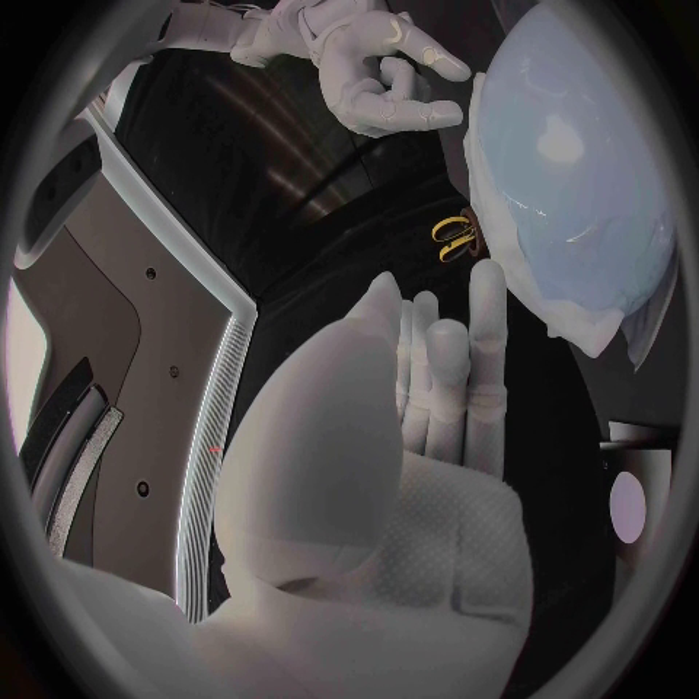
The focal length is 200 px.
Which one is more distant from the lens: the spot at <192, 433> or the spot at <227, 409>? The spot at <227, 409>
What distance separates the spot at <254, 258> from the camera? ~136.4 centimeters
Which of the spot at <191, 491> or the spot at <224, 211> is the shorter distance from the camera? The spot at <191, 491>
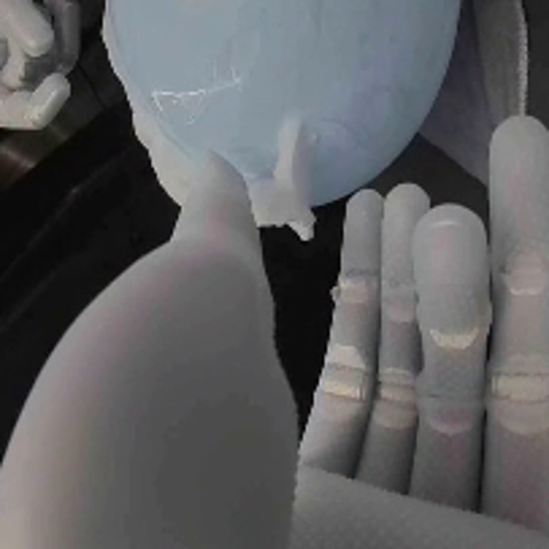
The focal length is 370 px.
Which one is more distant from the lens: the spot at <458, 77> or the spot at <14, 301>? The spot at <14, 301>
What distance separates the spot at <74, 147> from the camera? ~115.8 centimeters
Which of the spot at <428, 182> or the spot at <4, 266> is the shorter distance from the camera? The spot at <428, 182>
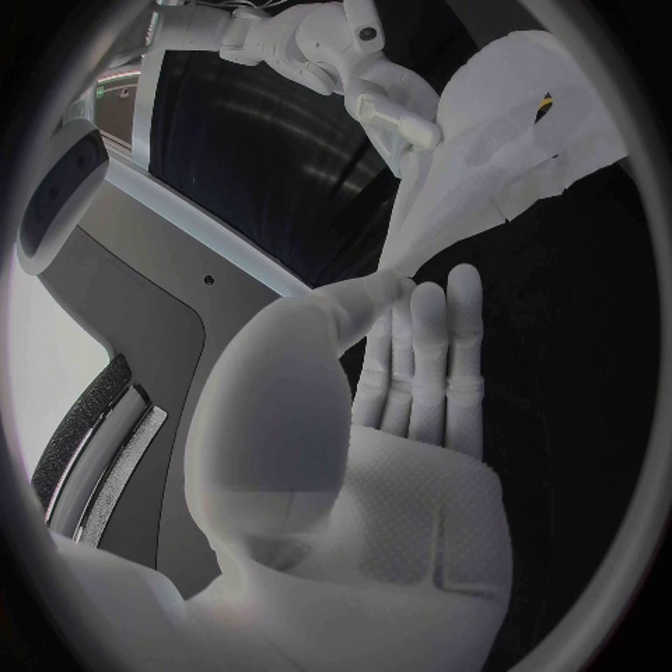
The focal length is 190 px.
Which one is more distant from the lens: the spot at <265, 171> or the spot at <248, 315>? The spot at <248, 315>
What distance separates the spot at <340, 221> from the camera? ~123.8 centimeters
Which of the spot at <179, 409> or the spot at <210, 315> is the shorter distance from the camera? The spot at <179, 409>
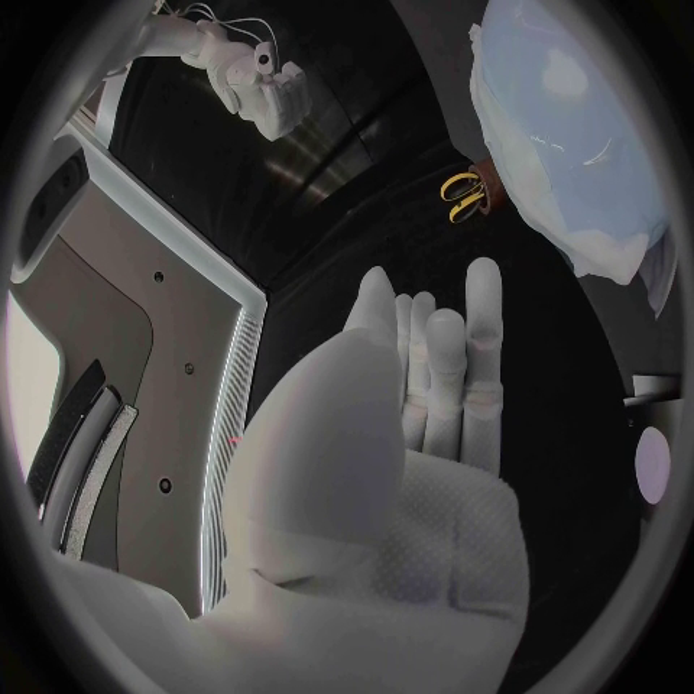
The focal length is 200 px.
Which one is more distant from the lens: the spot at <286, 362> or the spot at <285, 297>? The spot at <285, 297>
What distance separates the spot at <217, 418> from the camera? ~112.1 centimeters
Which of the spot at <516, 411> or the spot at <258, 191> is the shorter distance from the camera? The spot at <516, 411>
